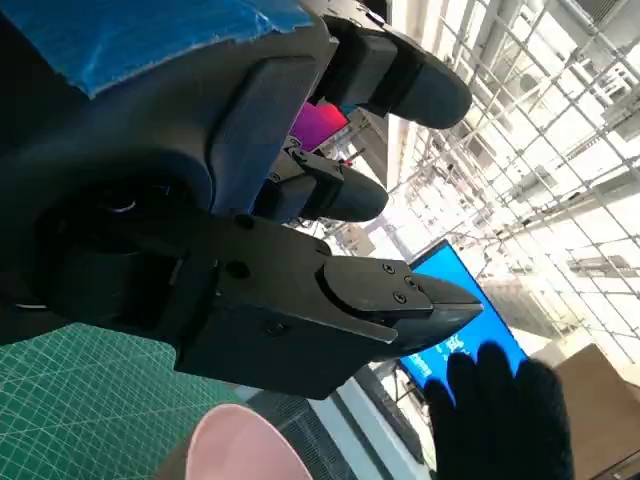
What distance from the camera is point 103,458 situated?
30.5 centimetres

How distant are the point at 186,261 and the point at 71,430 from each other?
31.8cm

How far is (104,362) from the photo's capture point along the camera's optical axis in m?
0.368

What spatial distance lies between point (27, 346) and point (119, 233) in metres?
0.328

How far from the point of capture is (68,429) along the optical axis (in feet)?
0.961

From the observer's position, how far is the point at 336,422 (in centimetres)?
100.9

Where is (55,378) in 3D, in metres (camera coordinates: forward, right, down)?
(0.310, -0.210, 0.109)

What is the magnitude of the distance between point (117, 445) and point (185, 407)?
0.115 metres

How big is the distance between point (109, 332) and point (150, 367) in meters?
0.059

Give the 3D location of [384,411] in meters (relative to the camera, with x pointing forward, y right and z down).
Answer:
(1.092, 0.184, 0.473)

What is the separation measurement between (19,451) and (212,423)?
0.122m

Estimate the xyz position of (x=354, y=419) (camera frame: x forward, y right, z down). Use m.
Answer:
(1.008, 0.092, 0.457)

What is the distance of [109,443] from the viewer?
1.043 ft

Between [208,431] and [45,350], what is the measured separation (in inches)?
5.95

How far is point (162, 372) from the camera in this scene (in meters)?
0.437

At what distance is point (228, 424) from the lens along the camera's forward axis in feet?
1.040

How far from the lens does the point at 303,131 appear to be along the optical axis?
53.85 inches

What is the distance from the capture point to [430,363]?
116.4 cm
